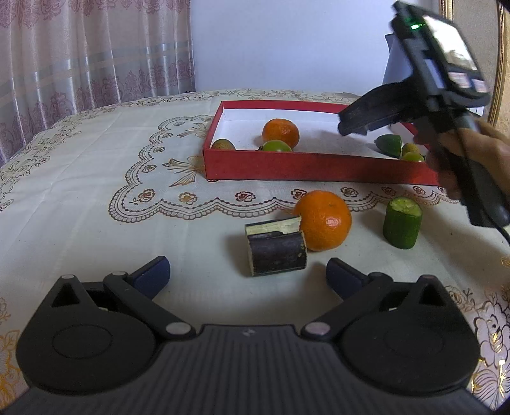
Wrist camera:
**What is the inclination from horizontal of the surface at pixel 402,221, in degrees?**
79

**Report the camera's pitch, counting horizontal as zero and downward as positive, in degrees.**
40

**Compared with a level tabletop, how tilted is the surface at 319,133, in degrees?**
3

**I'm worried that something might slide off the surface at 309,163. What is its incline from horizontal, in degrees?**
84

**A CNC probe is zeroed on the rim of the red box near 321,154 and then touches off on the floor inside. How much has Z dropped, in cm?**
3.0

